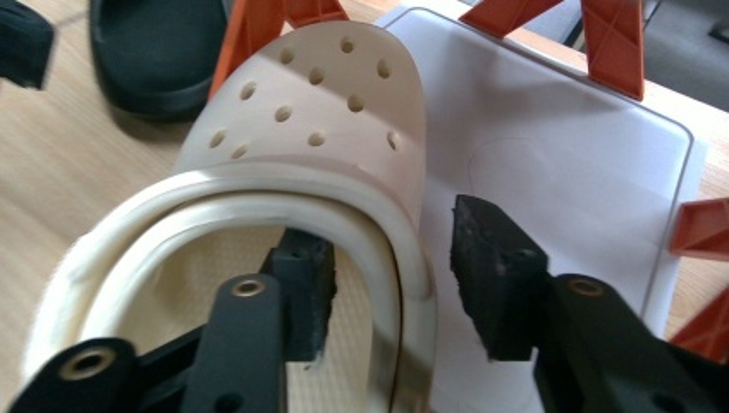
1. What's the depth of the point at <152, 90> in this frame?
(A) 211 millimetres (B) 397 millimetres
(A)
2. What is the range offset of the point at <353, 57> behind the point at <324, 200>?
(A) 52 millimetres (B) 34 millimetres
(A)
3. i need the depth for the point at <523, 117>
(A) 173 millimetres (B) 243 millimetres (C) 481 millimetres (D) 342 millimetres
(B)
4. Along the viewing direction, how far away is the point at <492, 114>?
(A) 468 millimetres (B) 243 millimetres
(B)
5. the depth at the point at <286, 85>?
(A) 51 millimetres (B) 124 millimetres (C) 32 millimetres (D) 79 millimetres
(B)
